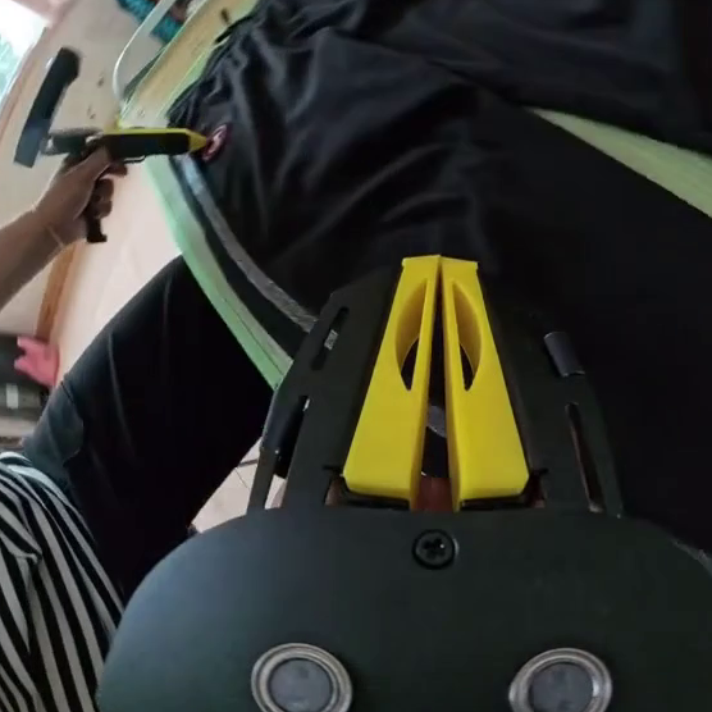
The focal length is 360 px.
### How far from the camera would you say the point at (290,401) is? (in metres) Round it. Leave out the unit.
0.08

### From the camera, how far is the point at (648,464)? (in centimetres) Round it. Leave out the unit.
13

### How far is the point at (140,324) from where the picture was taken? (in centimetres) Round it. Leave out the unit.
35

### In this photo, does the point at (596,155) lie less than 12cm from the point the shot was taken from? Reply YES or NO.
NO

